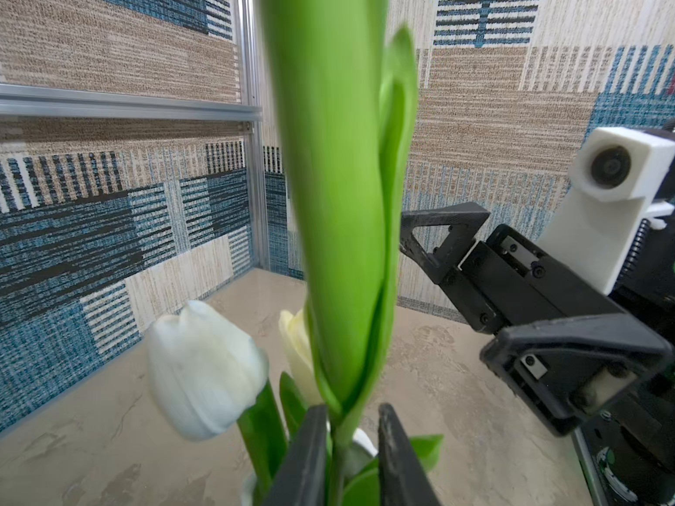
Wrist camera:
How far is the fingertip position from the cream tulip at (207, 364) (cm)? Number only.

4.9

